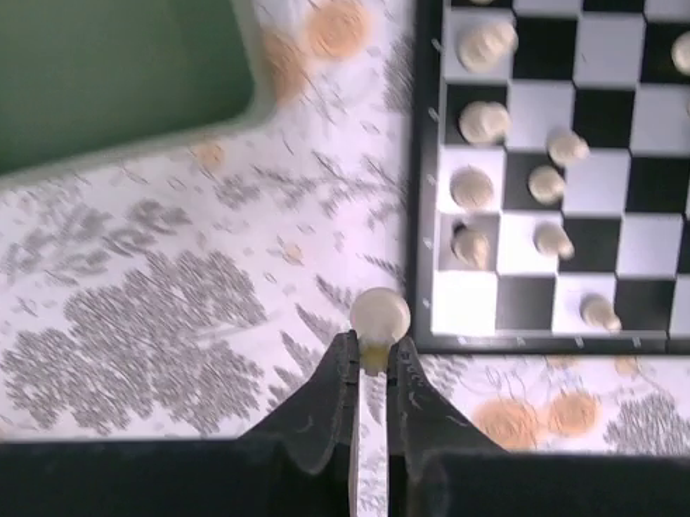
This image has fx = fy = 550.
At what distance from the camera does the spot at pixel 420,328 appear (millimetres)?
287 millimetres.
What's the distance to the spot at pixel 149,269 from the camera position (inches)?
12 inches.
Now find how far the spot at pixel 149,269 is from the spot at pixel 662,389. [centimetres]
30 centimetres.
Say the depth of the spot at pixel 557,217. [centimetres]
27 centimetres.
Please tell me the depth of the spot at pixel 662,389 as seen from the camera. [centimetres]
31 centimetres.
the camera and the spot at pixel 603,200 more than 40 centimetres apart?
No.
